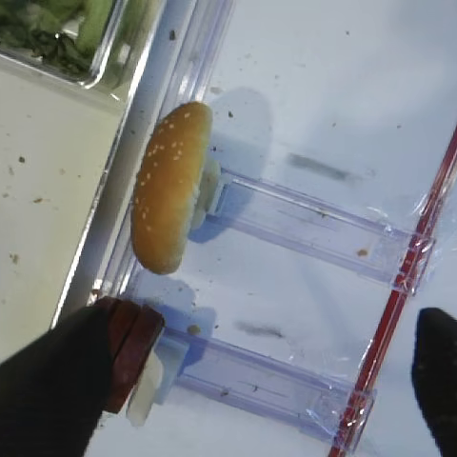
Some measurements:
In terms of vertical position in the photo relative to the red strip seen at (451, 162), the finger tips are further down.
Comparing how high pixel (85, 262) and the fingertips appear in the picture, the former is higher.
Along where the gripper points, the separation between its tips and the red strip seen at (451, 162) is 182 mm.
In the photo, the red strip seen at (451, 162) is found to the right of the gripper.
